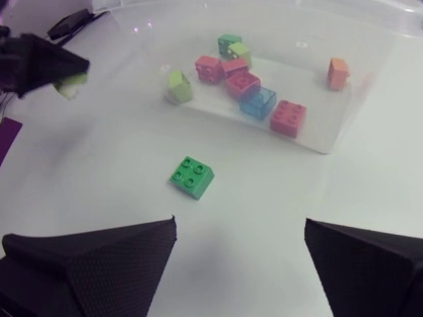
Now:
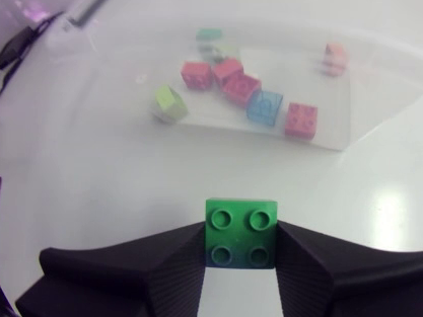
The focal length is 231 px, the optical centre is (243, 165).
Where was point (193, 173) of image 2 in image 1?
[180, 148]
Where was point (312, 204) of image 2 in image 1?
[285, 198]
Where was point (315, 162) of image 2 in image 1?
[298, 161]
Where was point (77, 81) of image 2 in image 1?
[113, 61]
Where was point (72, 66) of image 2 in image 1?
[113, 49]
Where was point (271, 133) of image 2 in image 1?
[260, 126]
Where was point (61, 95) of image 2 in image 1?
[96, 70]
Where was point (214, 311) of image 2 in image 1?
hidden
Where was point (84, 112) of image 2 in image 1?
[110, 86]
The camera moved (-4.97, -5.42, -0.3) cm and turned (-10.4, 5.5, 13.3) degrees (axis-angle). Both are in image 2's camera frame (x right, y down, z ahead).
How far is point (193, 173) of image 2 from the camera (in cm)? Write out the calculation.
Match in image 1: (180, 148)
Lens distortion: small
Corrected for the turn = (180, 148) rotated by (10.4, -5.5, -13.3) degrees = (146, 123)
Parallax in y = 123 − 173 = -50 px
Pixels from centre = 123 − 165 = -42 px
Depth = (focal length × move down − pixels from centre × move ahead) ÷ parallax = (231 × (-5.42) − (-42) × (-0.3)) ÷ (-50) = (-1252.02 − 12.6) ÷ (-50) = -1264.62 ÷ (-50) = 25.3 cm
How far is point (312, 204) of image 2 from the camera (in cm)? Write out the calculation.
Match in image 1: (285, 198)
Lens distortion: small
Corrected for the turn = (285, 198) rotated by (10.4, -5.5, -13.3) degrees = (264, 148)
Parallax in y = 148 − 204 = -56 px
Pixels from centre = 148 − 165 = -17 px
Depth = (focal length × move down − pixels from centre × move ahead) ÷ parallax = (231 × (-5.42) − (-17) × (-0.3)) ÷ (-56) = (-1252.02 − 5.1) ÷ (-56) = -1257.12 ÷ (-56) = 22.4 cm
